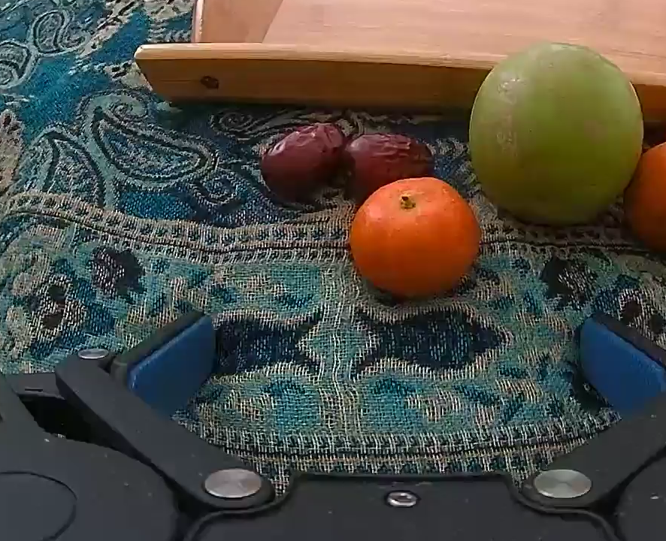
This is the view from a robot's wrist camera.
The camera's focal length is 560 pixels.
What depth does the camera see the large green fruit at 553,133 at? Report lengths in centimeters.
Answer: 15
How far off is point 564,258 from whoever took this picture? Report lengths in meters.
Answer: 0.16
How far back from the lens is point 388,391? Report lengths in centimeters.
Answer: 14
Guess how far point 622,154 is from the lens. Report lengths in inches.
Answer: 6
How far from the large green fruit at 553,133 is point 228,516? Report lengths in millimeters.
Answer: 132
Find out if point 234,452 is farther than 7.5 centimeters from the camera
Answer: yes
